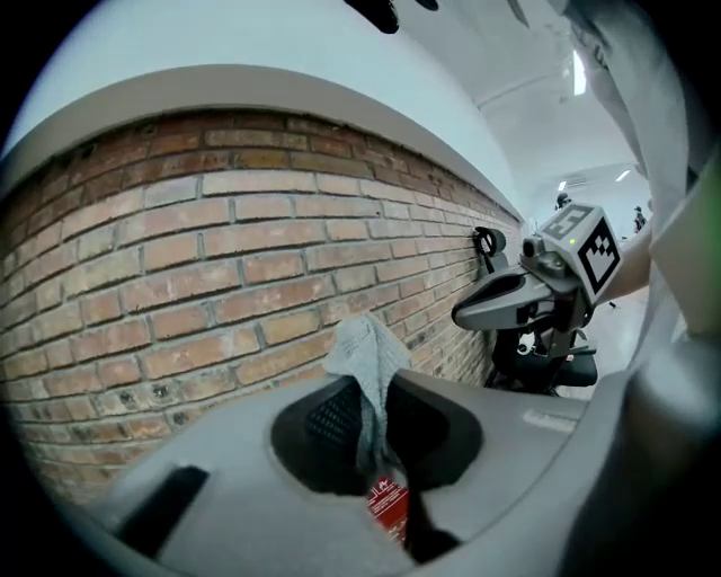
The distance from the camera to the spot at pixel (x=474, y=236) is 84.5 cm.
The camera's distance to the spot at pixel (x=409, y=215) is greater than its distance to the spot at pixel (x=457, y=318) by 35.0 cm.
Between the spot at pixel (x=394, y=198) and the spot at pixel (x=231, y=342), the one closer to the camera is the spot at pixel (x=231, y=342).
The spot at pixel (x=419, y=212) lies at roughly 55.4 cm from the camera.
